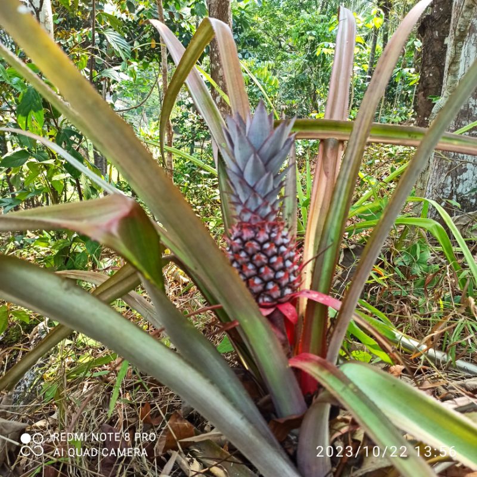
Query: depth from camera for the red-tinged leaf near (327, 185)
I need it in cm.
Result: The depth is 61.4 cm.
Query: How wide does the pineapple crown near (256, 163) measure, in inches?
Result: About 2.7 in, judging by the image.
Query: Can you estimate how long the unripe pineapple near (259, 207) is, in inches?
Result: My estimate is 9.4 in.
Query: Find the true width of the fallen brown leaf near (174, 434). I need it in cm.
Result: Probably around 3.7 cm.
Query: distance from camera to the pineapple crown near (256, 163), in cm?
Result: 54.6 cm, roughly.
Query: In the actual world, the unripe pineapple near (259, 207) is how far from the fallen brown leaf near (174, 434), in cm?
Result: About 30.2 cm, straight-line.
